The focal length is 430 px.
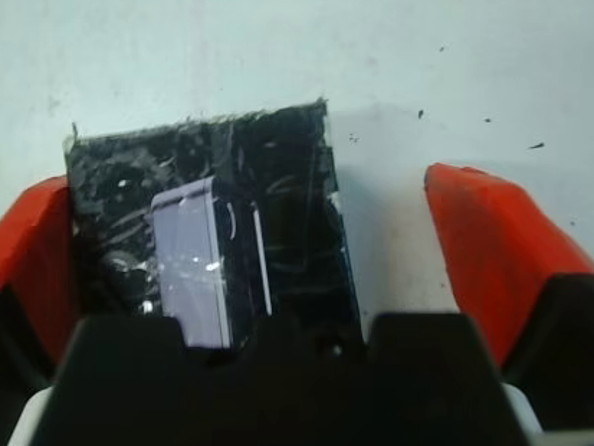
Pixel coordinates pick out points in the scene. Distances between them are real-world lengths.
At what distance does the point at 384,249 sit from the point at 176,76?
10.4 centimetres

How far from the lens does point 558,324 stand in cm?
7.8

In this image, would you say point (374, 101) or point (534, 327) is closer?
point (534, 327)

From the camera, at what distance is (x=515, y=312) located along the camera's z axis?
85 mm

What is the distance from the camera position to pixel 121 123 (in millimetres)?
168

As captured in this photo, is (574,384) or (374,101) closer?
(574,384)

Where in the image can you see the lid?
(275,190)

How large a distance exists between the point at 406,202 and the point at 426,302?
0.03 metres

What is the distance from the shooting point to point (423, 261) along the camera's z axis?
0.14 metres

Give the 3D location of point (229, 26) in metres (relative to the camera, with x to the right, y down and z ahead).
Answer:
(-0.026, -0.077, 0.167)

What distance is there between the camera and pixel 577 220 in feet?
0.44

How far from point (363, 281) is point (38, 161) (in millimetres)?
138

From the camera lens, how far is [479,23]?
150 mm

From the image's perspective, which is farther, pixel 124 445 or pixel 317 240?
pixel 317 240

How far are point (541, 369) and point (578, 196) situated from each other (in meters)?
0.08

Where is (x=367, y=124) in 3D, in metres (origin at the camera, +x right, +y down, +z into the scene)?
(0.024, -0.034, 0.151)

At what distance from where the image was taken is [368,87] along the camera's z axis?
0.503 ft

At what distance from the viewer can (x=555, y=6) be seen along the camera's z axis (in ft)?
0.48
